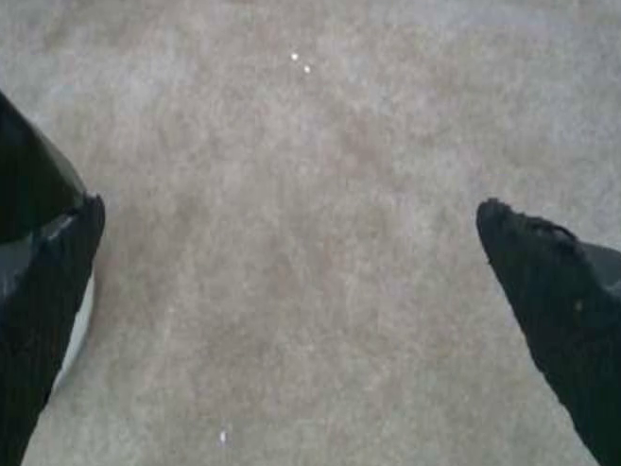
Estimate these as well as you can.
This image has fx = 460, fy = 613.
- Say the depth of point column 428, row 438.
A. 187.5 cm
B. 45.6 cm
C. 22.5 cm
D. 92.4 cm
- B. 45.6 cm
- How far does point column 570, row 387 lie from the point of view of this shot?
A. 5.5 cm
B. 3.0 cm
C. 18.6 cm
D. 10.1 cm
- D. 10.1 cm
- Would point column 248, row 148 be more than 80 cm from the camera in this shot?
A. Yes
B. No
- B. No
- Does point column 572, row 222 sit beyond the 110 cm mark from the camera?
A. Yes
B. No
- B. No
